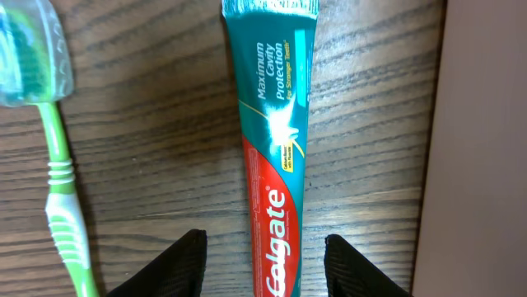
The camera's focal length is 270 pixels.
Along the gripper's pointing direction, the toothpaste tube at (272, 25) lies ahead of the fingertips by 2.7 cm.
Relative to the jaws, the side-to-side position of the toothpaste tube at (272, 25) is 0.4 cm right.
To face the toothpaste tube at (272, 25) head-on, the arm should shift in its camera frame up.
